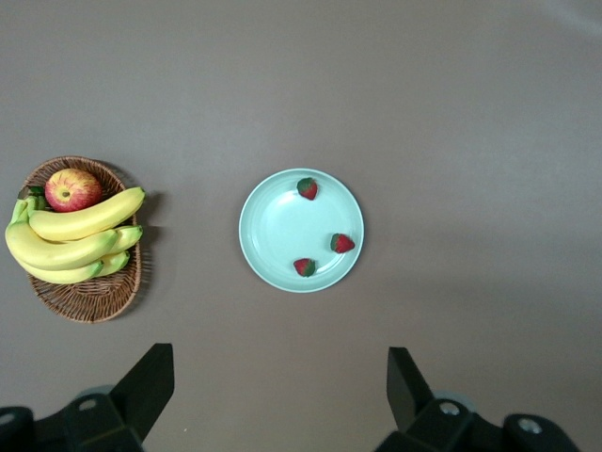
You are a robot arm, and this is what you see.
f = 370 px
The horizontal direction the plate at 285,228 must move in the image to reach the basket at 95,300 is left.
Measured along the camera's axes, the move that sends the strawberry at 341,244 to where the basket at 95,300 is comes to 421 mm left, 100 mm down and 57 mm forward.
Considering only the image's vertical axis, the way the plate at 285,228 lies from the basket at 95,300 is up.
